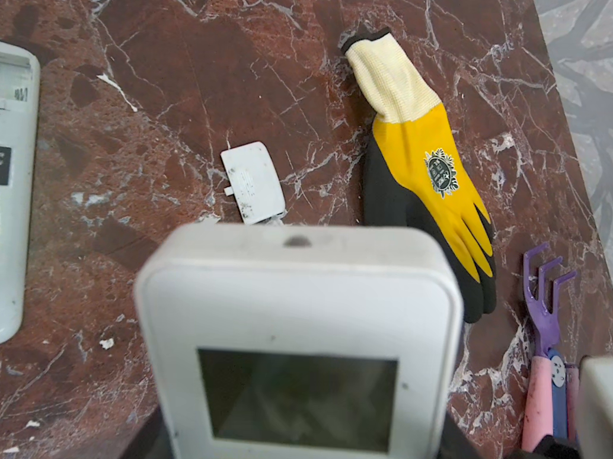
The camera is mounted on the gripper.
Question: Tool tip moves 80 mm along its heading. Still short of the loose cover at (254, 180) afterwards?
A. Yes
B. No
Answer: A. Yes

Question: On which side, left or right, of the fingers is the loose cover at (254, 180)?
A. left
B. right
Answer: A. left

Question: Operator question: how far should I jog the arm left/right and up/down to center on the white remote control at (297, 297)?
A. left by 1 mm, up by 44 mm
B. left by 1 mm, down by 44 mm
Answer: A. left by 1 mm, up by 44 mm

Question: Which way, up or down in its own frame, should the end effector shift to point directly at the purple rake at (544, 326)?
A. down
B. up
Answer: A. down

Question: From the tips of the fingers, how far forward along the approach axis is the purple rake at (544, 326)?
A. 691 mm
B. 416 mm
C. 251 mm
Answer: C. 251 mm

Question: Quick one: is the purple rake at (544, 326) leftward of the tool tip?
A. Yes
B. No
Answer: B. No

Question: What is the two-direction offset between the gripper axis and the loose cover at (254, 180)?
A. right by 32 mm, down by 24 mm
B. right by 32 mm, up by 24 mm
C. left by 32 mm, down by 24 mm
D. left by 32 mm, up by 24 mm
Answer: C. left by 32 mm, down by 24 mm

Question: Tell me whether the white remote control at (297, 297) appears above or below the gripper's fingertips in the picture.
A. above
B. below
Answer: A. above

